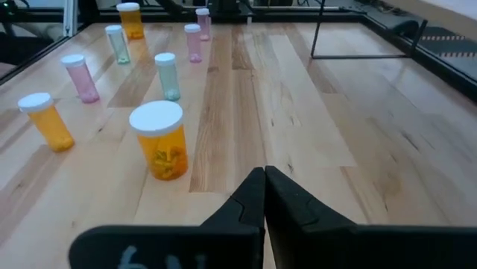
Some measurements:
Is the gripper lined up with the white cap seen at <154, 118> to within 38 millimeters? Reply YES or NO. NO
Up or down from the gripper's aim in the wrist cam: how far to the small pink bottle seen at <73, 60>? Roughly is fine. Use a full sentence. The gripper's vertical error to the small pink bottle seen at <73, 60>, expressed in its own frame, is 37 millimeters up.
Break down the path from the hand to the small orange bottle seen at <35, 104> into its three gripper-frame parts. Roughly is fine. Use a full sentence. Relative to the jaws and in their own frame, the small orange bottle seen at <35, 104> is 209 millimeters to the left, 3 millimeters up and 128 millimeters forward.
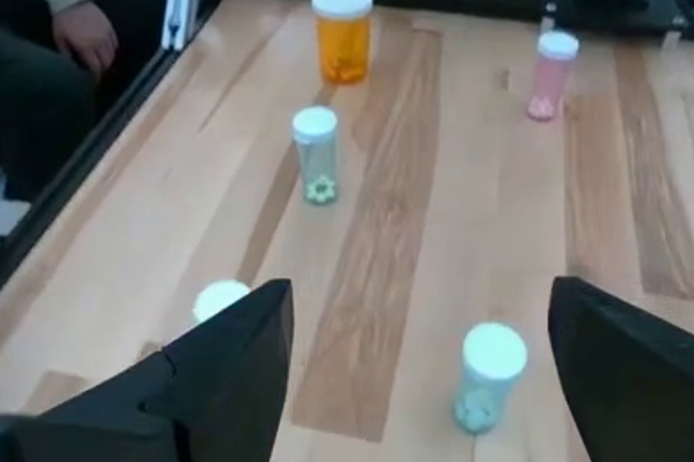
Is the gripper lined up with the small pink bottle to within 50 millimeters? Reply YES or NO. NO
